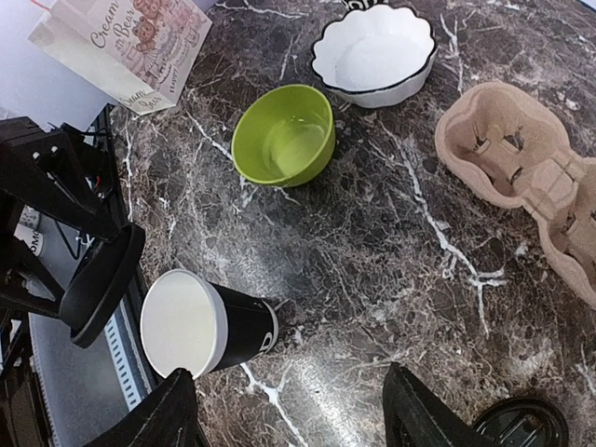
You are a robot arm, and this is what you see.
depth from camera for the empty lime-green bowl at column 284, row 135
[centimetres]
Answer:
about 34.5 centimetres
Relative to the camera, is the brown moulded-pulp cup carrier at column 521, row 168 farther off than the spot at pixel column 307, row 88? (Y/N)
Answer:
N
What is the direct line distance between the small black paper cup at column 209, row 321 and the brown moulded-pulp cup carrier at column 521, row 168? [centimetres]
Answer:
about 28.9 centimetres
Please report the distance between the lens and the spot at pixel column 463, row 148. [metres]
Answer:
about 0.248 metres
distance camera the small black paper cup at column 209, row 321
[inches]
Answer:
about 8.3 inches
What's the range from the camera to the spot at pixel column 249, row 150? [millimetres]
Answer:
about 335 millimetres
